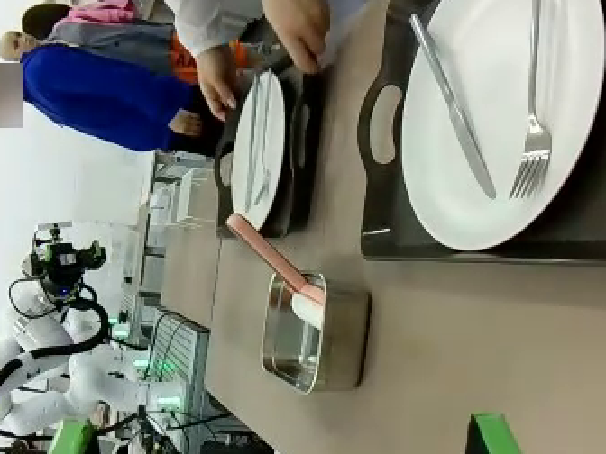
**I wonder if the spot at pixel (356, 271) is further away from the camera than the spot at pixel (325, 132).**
No

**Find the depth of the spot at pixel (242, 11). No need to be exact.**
4172 millimeters

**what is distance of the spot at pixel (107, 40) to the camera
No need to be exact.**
2943 millimeters

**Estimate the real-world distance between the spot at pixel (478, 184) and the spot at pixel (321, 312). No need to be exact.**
241 millimeters

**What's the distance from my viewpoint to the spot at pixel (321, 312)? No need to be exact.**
673 millimeters

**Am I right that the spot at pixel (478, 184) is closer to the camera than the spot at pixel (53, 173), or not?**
Yes

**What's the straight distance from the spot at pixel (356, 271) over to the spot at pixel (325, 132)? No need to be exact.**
232 millimeters

